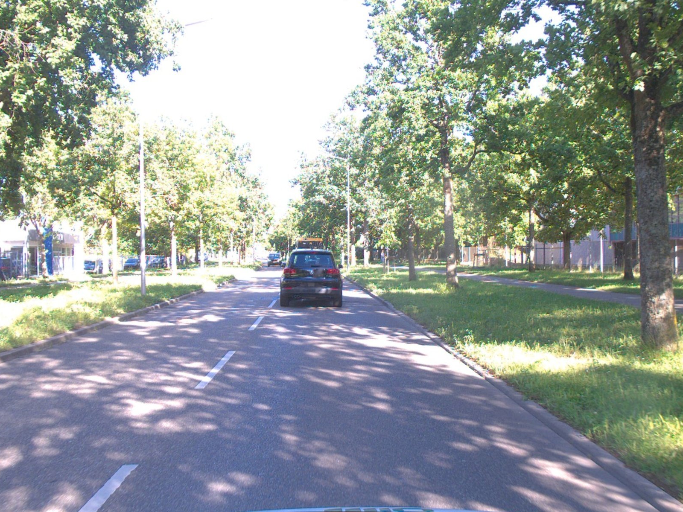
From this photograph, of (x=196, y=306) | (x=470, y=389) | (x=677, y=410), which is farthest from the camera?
(x=196, y=306)

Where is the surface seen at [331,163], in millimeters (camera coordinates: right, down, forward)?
(-821, -7252, 56605)

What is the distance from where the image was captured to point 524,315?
49.2 ft

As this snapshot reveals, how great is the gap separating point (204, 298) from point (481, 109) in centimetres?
1198

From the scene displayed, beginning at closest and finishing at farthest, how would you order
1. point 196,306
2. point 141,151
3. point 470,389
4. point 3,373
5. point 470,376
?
1. point 470,389
2. point 470,376
3. point 3,373
4. point 196,306
5. point 141,151

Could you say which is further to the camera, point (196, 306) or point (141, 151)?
point (141, 151)

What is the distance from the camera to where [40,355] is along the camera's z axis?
11.1 metres

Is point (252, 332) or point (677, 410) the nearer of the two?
point (677, 410)

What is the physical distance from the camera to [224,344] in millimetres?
11704

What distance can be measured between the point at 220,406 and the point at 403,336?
657 centimetres

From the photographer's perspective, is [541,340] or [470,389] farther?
[541,340]

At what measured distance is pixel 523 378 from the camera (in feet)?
26.0

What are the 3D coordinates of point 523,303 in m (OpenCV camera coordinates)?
(4.89, 1.21, 18.56)

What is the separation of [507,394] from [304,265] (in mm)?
11891

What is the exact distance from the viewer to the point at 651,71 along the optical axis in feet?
31.5

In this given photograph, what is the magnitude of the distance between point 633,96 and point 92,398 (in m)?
7.97

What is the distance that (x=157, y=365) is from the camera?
381 inches

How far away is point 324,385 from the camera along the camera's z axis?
26.6 ft

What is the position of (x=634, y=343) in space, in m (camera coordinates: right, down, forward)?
(4.11, 1.17, 9.69)

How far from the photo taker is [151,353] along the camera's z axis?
35.9 ft

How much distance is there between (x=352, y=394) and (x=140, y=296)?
16700 mm

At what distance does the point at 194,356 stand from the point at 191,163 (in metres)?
29.0

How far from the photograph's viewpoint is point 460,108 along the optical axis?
22539 mm
